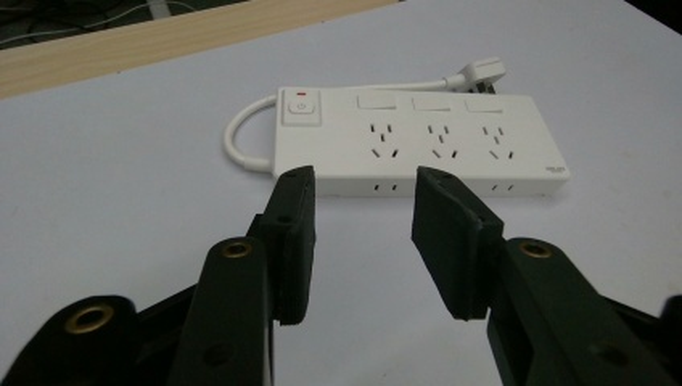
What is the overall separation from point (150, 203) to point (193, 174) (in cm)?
3.4

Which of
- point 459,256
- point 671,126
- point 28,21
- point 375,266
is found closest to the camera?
point 459,256

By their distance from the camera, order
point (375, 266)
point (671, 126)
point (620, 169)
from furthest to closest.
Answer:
point (671, 126)
point (620, 169)
point (375, 266)

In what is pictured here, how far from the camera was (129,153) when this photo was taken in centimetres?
25.4

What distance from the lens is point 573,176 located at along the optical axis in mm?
276

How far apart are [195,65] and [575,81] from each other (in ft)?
1.213

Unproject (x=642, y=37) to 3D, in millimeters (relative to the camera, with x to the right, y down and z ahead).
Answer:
(357, -182, 407)

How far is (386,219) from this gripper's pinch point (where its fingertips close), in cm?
13.5

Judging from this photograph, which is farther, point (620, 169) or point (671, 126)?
point (671, 126)

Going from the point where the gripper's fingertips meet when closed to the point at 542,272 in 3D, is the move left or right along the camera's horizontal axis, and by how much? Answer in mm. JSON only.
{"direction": "right", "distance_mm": 29}

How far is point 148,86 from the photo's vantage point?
0.959 feet

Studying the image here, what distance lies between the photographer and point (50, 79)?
0.314m

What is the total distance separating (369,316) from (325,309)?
26 mm

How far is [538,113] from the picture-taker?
0.922 feet

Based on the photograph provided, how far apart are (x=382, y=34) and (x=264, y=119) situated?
0.553ft

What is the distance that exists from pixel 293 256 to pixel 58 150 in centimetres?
26.2

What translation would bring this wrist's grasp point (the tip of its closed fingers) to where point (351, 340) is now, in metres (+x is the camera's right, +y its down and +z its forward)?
(-0.004, 0.079, 0.088)

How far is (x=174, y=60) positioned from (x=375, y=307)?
27.5cm

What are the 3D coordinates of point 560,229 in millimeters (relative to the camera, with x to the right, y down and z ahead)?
(157, 26, 246)

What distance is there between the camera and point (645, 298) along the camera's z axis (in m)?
0.224

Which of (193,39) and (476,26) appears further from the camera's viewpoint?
(476,26)

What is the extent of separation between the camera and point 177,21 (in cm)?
37.6

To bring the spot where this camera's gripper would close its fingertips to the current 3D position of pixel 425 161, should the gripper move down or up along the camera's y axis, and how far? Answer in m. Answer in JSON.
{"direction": "up", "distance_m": 0.028}

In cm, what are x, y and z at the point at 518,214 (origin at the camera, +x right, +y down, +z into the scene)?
(12.9, 1.6, 25.0)

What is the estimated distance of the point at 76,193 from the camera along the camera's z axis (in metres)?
0.233

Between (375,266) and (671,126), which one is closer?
(375,266)

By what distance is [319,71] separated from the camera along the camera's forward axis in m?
0.322
